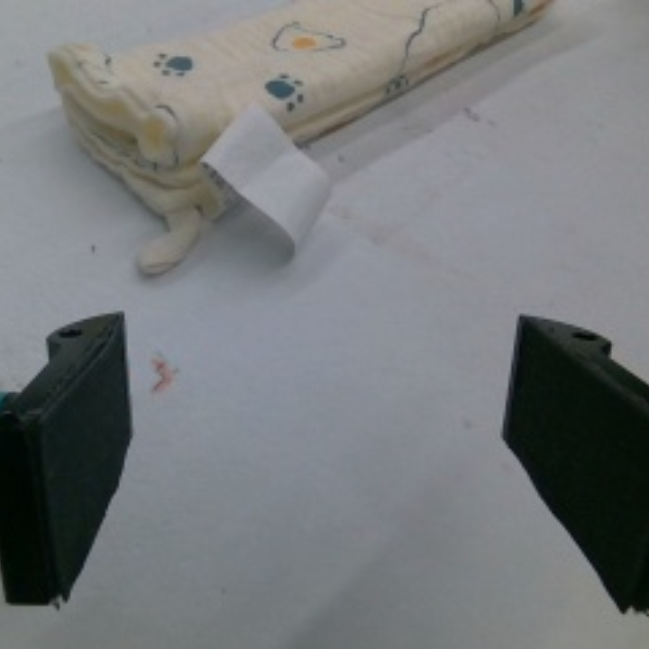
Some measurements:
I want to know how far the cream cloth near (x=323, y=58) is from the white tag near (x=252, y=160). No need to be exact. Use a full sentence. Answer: A straight line from the cream cloth near (x=323, y=58) to the white tag near (x=252, y=160) would be 7 centimetres long.
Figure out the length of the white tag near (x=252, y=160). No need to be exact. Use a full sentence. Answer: The estimated length of the white tag near (x=252, y=160) is 4 centimetres.
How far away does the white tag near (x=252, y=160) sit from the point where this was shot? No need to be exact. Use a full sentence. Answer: As far as I can tell, the white tag near (x=252, y=160) is 18 centimetres from the camera.
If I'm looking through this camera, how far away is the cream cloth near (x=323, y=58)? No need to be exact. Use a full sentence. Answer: The cream cloth near (x=323, y=58) lies at roughly 23 centimetres from the camera.
